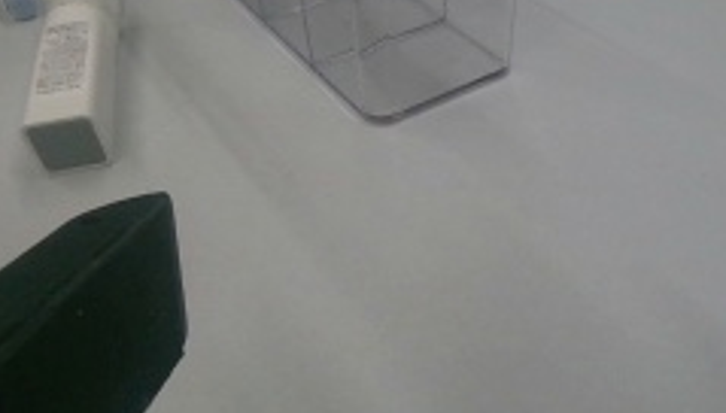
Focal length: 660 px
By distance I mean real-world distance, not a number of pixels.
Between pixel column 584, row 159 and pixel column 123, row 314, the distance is 15.7cm.
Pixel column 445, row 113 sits 21.5cm from the camera.
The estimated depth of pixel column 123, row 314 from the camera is 7.1cm.
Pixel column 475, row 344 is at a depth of 15.2cm.
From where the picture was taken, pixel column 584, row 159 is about 19.5cm away.
